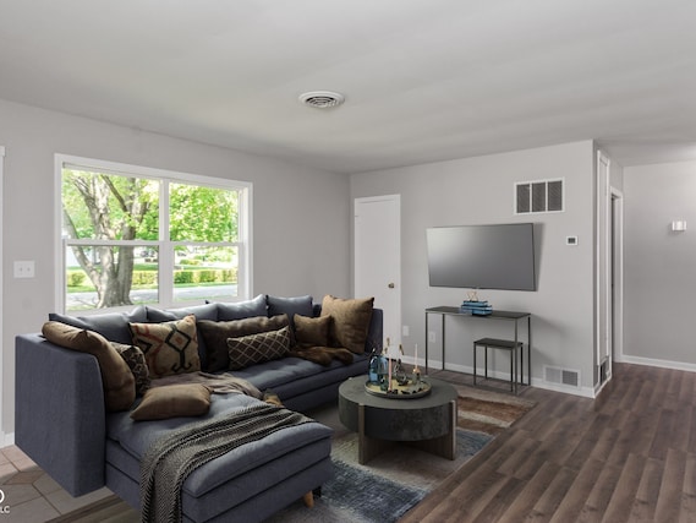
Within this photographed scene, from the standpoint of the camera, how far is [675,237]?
17.9ft

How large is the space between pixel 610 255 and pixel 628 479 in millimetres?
3368

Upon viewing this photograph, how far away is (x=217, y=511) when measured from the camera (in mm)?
2006

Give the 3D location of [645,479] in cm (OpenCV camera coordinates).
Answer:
(181, 133, 285)

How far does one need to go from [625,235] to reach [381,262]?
3042 mm

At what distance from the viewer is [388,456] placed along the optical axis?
3.16 m

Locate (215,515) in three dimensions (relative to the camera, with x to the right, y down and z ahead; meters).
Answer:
(-0.57, 1.09, 2.01)

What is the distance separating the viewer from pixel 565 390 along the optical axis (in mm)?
4652

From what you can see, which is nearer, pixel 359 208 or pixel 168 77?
pixel 168 77

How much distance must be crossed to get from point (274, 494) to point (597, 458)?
2.21 meters

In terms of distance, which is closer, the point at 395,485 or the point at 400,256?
the point at 395,485

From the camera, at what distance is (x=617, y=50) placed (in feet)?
8.48

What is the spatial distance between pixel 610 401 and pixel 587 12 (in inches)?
139

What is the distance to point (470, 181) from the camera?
210 inches

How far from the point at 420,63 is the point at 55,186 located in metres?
2.91

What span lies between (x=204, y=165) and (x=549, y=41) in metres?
3.36

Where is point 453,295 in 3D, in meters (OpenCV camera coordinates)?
(1.23, 0.40, 5.47)

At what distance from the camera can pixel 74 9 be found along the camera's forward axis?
2134mm

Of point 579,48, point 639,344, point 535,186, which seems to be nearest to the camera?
point 579,48

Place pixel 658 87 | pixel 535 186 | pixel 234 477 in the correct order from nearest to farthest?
pixel 234 477 → pixel 658 87 → pixel 535 186

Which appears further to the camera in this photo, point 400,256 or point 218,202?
point 400,256

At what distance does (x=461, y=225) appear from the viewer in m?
5.33

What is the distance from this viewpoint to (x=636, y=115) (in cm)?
371
